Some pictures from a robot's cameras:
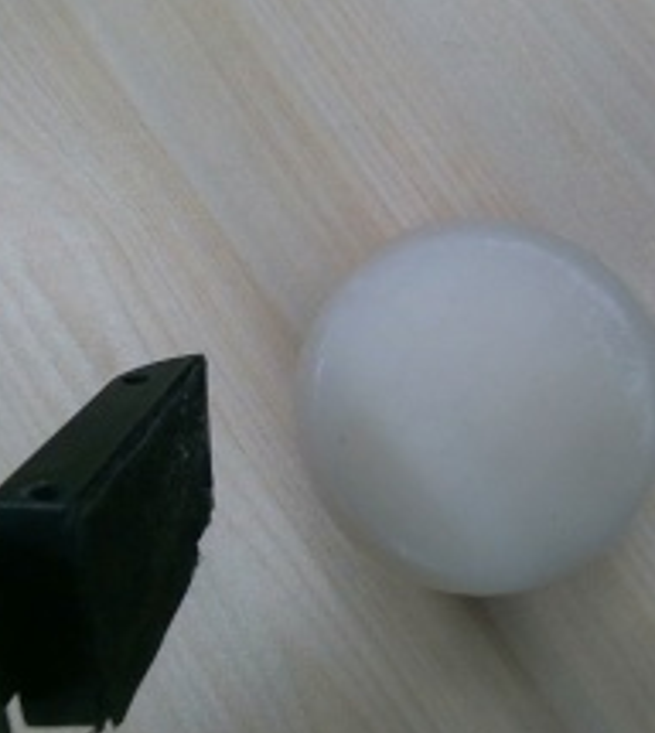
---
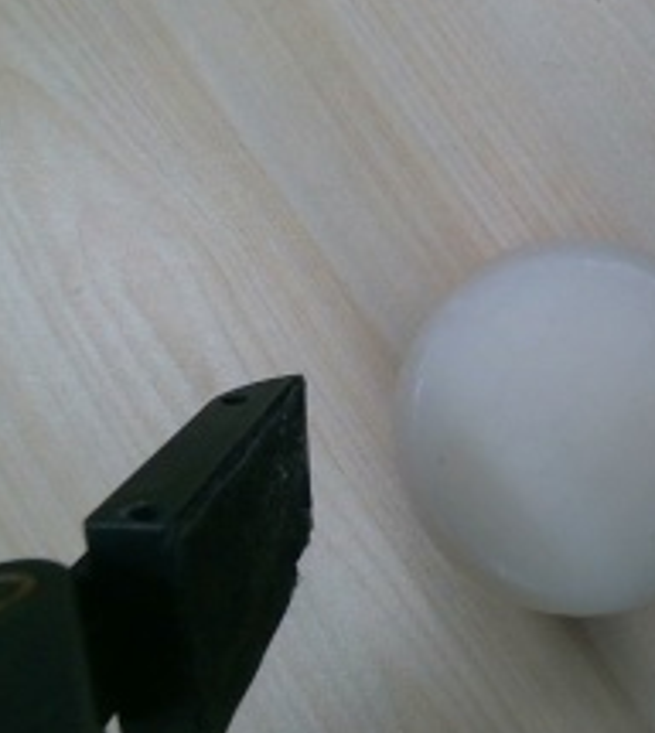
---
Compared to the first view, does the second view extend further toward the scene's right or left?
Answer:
left
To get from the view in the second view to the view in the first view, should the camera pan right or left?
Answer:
right
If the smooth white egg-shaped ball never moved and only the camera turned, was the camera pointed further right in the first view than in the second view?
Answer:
yes
